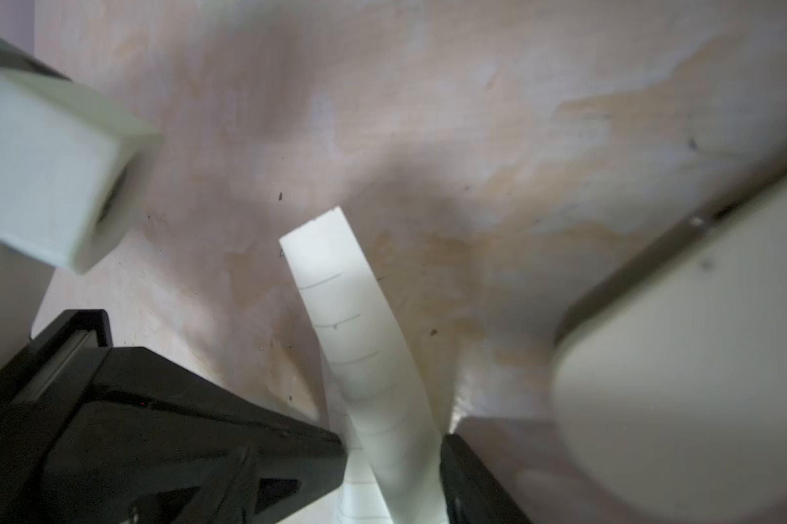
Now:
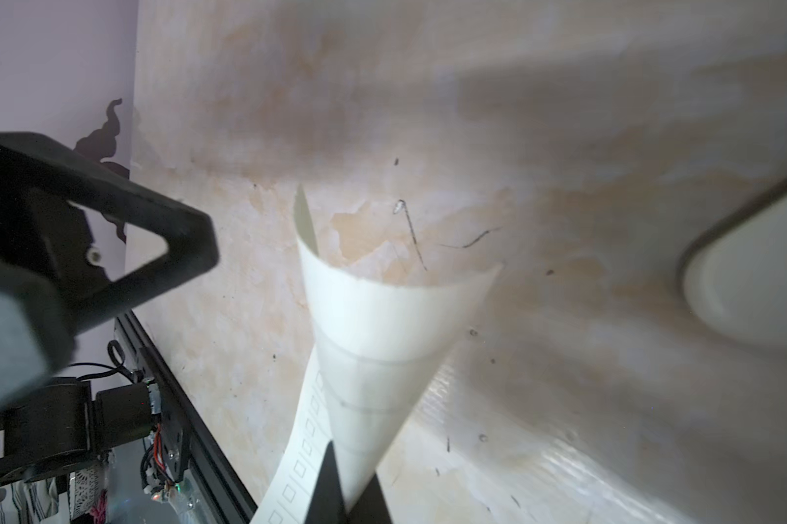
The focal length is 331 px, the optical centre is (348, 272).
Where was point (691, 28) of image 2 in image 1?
[554, 57]
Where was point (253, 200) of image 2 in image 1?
[148, 232]
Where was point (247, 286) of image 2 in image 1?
[146, 331]
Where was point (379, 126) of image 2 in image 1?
[262, 155]
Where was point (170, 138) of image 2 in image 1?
hidden
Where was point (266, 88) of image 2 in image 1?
[155, 106]
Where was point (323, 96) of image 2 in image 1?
[208, 118]
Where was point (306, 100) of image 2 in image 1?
[193, 123]
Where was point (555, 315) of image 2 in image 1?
[441, 382]
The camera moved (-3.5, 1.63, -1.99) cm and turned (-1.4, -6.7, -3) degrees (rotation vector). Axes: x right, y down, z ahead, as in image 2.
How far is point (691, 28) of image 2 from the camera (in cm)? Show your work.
Match in image 1: (554, 57)
Lens distortion: small, but non-square pixels can throw off triangulation
Depth by eye ≈ 9.2 cm
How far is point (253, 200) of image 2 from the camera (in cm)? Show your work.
Match in image 1: (148, 232)
Lens distortion: small
Without the rotation = (148, 232) rotated by (1.4, 6.7, 3) degrees = (199, 218)
Shift in x = 199 - 253 = -54 px
Pixels from centre = 199 - 348 = -149 px
Depth = (focal length * move right - pixels from centre * move ahead) / shift = (331 * (-3.5) - (-149) * (-1.99)) / (-54) = (-1158.5 - 296.51) / (-54) = -1455.01 / (-54) = 26.9 cm
